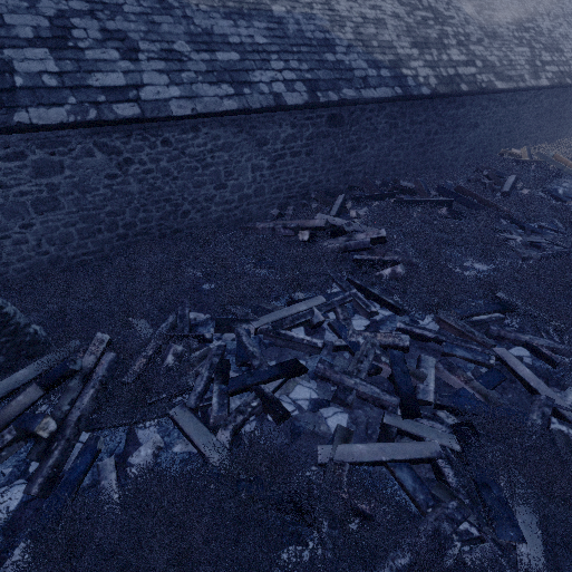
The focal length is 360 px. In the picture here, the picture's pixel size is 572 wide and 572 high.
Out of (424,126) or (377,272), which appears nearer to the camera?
(377,272)

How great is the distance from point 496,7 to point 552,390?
57.1ft

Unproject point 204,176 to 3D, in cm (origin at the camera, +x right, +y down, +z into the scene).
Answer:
(-178, -240, 767)

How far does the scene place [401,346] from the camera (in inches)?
214

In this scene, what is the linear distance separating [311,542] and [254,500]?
24.5 inches

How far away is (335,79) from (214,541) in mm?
9494

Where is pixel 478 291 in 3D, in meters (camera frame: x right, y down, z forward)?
(3.41, 0.08, 6.45)

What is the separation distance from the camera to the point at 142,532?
317cm

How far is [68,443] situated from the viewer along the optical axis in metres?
3.85

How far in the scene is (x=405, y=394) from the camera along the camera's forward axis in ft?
15.0

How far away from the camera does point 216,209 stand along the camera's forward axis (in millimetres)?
8226

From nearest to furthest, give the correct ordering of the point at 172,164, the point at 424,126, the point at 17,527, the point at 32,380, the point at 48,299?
the point at 17,527 → the point at 32,380 → the point at 48,299 → the point at 172,164 → the point at 424,126

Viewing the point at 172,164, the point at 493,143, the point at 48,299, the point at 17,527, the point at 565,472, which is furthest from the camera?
the point at 493,143

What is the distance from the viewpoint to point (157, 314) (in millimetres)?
5870

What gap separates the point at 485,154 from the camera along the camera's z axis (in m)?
14.4

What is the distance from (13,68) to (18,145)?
1227 mm

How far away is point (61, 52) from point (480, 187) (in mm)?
10852

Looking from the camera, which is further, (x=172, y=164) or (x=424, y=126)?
(x=424, y=126)

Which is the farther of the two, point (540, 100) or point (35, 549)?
point (540, 100)

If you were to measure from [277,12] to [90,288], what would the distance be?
25.9ft

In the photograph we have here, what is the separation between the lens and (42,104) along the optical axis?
217 inches

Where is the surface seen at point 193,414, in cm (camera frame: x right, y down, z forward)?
(-110, 151, 423)

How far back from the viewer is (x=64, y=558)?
114 inches
